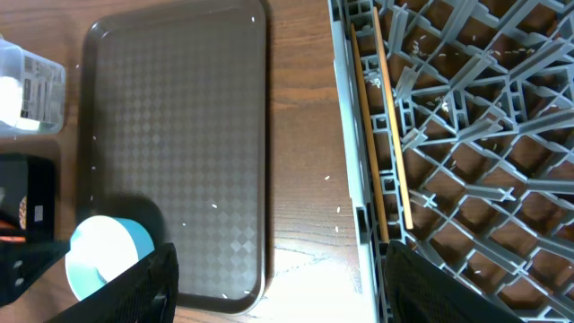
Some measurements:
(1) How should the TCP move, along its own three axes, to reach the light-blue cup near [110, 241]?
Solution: 25.1 cm to the left / 20.8 cm down / 25.5 cm forward
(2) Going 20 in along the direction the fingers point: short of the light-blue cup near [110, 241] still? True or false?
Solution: False
